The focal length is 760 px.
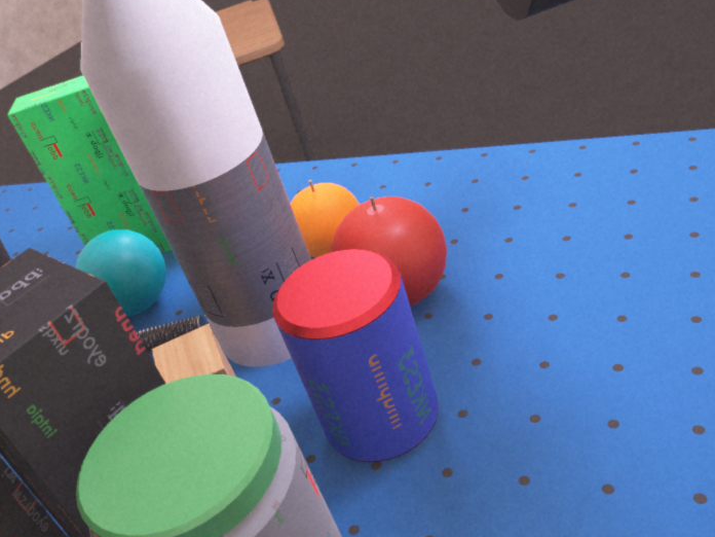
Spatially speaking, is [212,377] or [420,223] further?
[420,223]

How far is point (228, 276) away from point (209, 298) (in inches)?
1.19

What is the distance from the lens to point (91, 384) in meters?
0.342

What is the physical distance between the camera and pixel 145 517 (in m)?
0.273

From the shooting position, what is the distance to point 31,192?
92.4cm

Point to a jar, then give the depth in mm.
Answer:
(205,486), 277 mm

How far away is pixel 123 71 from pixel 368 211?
0.191 m

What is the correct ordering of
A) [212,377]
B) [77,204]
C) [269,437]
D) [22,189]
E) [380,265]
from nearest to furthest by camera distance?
[269,437], [212,377], [380,265], [77,204], [22,189]

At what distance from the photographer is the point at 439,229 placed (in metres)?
0.539

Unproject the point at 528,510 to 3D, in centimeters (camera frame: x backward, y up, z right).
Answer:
(-40.6, -12.8, 9.0)

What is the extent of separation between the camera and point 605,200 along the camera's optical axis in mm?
602

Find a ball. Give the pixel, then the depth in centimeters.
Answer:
[125, 267], 60.7 centimeters

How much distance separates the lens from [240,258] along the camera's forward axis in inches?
19.62

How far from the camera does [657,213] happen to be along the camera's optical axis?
1.875ft

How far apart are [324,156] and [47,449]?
1.968 m

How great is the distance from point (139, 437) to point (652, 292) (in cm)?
35.2

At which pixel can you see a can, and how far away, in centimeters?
[358,354], 40.3 centimeters

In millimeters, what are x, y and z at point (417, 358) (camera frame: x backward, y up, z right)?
(-436, -51, 34)

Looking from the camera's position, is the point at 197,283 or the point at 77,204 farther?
the point at 77,204

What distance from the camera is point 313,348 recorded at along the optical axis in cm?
40.2
